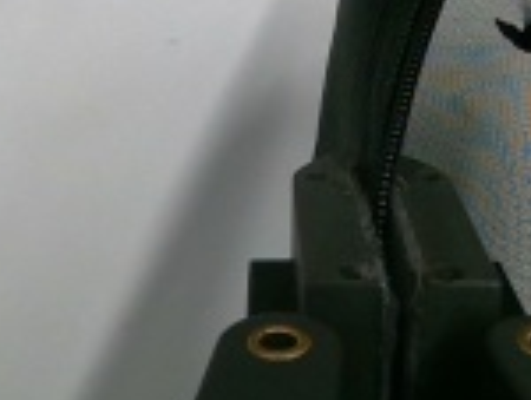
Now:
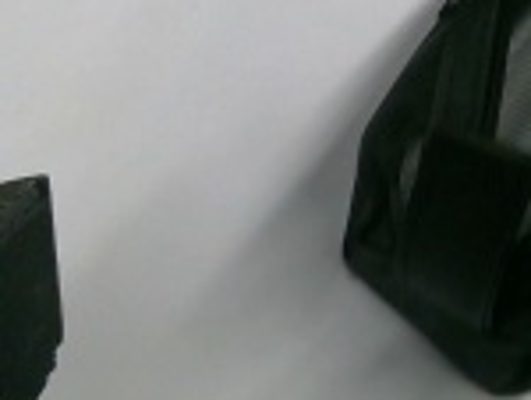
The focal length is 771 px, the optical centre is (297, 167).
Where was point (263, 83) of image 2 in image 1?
out of view
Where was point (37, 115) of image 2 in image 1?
out of view
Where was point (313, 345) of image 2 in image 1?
out of view
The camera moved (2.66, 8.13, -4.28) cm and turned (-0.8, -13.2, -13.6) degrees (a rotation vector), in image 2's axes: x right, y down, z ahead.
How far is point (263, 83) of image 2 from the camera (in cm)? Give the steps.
Same point in image 1: out of view, so can't triangulate
Depth by eye ≈ 22.8 cm
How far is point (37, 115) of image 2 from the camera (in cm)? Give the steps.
Same point in image 1: out of view, so can't triangulate
Depth by eye ≈ 22.1 cm
